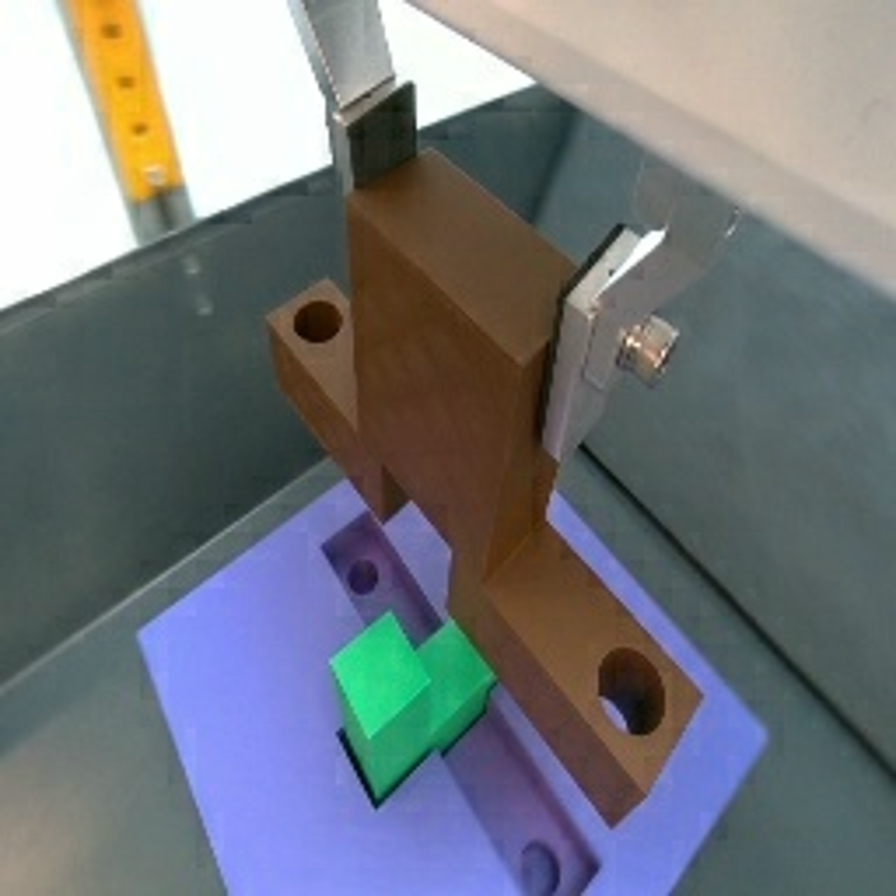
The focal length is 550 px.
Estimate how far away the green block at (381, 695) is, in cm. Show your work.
Real size ≈ 5.7 cm
Endpoints: (355, 643), (414, 762)
Size in the image = sqrt((414 - 355)^2 + (762 - 643)^2) = 133 px
Distance from the camera = focal length * real size / size in the image = 550 * 5.7 / 133 = 23.6 cm
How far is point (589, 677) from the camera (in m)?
0.155
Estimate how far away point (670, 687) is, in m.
0.154
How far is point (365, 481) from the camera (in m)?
0.207
